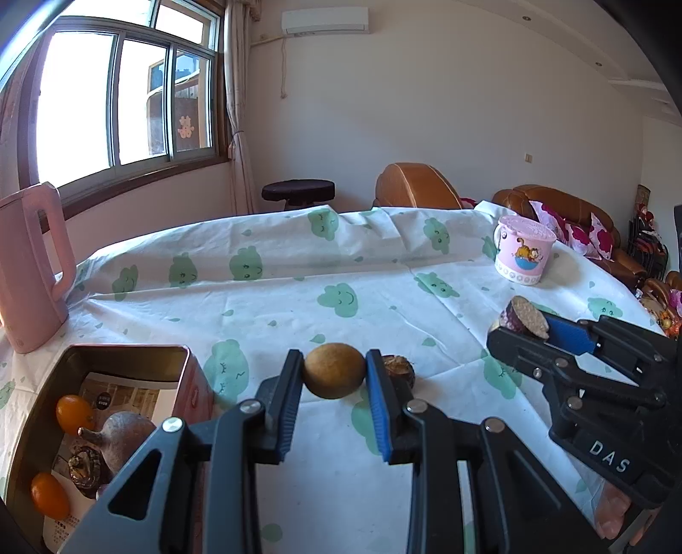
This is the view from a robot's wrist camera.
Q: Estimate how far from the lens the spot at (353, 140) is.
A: around 82 in
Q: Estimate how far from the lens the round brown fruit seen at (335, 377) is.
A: around 4 in
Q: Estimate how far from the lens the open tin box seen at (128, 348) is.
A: around 6 in
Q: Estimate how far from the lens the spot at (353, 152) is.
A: around 84 in
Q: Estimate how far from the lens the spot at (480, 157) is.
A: around 79 in
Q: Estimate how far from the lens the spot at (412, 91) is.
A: around 70 in
